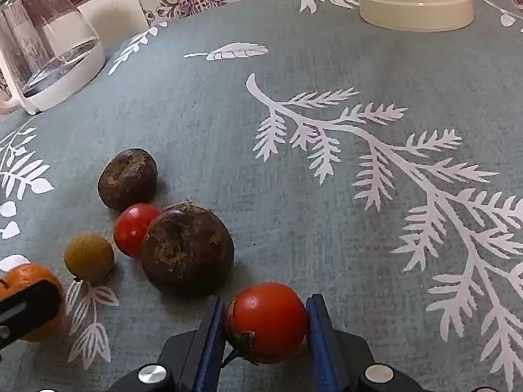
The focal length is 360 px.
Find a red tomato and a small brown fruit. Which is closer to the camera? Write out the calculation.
Red tomato: at (130, 227), depth: about 17.5 cm
Small brown fruit: at (130, 179), depth: about 20.7 cm
Depths: 17.5 < 20.7
Closer to the camera: red tomato
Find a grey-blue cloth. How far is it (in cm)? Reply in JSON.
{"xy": [394, 174], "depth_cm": 17.6}
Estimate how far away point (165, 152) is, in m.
0.248
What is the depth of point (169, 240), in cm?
15.4
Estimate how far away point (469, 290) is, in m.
0.124
